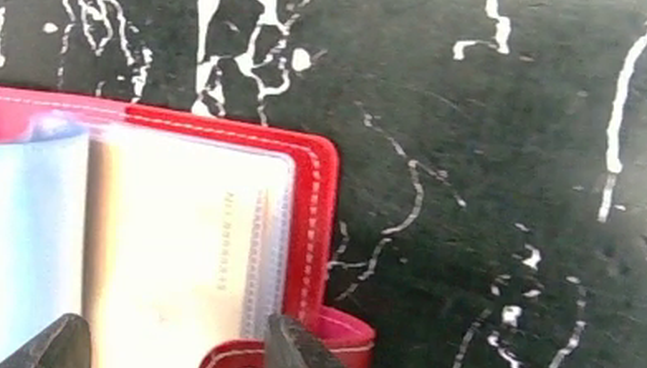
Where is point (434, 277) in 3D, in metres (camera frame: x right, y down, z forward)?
(0.024, 0.021, 0.168)

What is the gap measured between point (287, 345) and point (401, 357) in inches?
2.51

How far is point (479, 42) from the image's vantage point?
0.15 metres

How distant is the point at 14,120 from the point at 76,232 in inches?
1.59

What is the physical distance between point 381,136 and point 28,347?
0.09m

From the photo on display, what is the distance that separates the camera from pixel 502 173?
0.16 metres

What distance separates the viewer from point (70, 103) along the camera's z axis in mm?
186

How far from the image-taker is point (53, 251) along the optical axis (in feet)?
0.55

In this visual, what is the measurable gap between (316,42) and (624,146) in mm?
66

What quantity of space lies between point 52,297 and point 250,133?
0.06m

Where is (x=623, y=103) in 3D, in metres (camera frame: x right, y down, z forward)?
(0.056, -0.015, 0.148)

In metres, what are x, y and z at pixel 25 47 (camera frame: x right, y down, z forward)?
(-0.082, -0.038, 0.192)

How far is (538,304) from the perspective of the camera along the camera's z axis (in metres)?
0.16

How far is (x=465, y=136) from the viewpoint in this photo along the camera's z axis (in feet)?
0.52

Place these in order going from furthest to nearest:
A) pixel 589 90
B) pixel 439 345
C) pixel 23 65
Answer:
1. pixel 23 65
2. pixel 439 345
3. pixel 589 90

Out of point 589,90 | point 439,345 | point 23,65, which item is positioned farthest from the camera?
point 23,65

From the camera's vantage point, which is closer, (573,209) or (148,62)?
(573,209)

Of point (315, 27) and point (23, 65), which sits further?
point (23, 65)

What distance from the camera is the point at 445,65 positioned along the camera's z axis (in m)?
0.16

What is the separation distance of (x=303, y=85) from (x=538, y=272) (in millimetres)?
66

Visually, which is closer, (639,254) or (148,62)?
(639,254)

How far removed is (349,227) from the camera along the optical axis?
172mm

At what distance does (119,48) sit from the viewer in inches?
7.18
